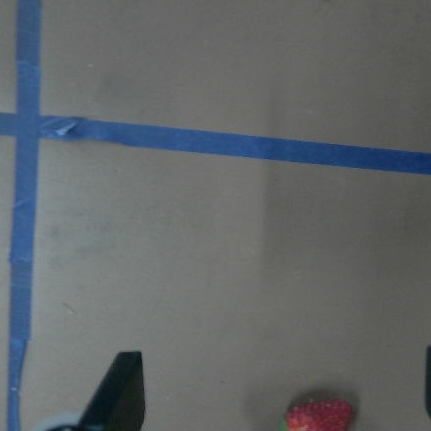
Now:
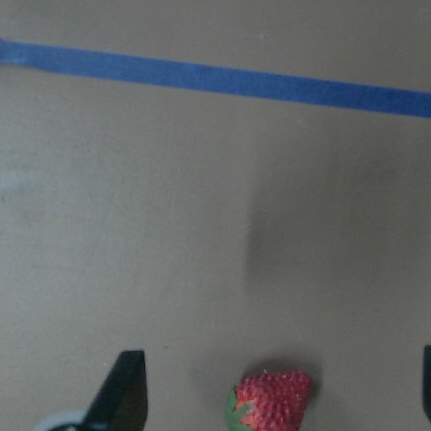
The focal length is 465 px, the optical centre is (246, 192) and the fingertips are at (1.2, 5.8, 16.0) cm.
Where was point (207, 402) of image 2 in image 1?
[258, 429]
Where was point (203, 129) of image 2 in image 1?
[258, 191]
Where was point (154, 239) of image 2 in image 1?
[214, 287]
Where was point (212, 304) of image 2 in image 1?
[264, 342]
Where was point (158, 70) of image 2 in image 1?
[221, 142]
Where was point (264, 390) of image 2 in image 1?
[313, 418]
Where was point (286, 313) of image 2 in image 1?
[329, 348]
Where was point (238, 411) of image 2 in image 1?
out of view
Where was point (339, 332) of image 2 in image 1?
[375, 364]
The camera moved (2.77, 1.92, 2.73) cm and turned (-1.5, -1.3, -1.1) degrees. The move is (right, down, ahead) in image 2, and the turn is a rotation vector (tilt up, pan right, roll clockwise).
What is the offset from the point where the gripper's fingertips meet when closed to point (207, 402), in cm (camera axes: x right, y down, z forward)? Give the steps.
Same point in image 1: (258, 429)
Lens distortion: small
Without the rotation = (258, 429) rotated by (1.5, 1.3, 1.1) degrees = (264, 414)
Disparity in x = 264 - 207 = 57 px
Pixels from centre = 264 - 246 = 18 px
Depth = (focal length · move right - pixels from centre · move ahead) / disparity = (465 · 2.77 - 18 · 2.73) / 57 = (1288.05 - 49.14) / 57 = 1238.91 / 57 = 21.7 cm
Right of the camera = (x - centre x) · depth / focal length = (207 - 246) · 21.7 / 465 = -1.8 cm
Down from the camera = (y - centre y) · depth / focal length = (402 - 192) · 21.7 / 465 = 9.8 cm
From the fingertips = (right, down, depth) - fingertips = (-1.8, 9.8, 21.7) - (1.2, 5.8, 16.0) = (-3.0, 4.0, 5.7) cm
Between the fingers? no
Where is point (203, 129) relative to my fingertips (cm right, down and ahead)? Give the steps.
Same point in image 1: (258, 191)
Lens distortion: small
Without the rotation = (258, 191) rotated by (1.5, 1.3, 1.1) degrees = (269, 179)
Disparity in x = 269 - 203 = 66 px
Pixels from centre = 269 - 246 = 23 px
Depth = (focal length · move right - pixels from centre · move ahead) / disparity = (465 · 2.77 - 23 · 2.73) / 66 = (1288.05 - 62.79) / 66 = 1225.26 / 66 = 18.6 cm
Right of the camera = (x - centre x) · depth / focal length = (203 - 246) · 18.6 / 465 = -1.7 cm
Down from the camera = (y - centre y) · depth / focal length = (129 - 192) · 18.6 / 465 = -2.5 cm
From the fingertips = (right, down, depth) - fingertips = (-1.7, -2.5, 18.6) - (1.2, 5.8, 16.0) = (-2.9, -8.3, 2.6) cm
Between the fingers? no
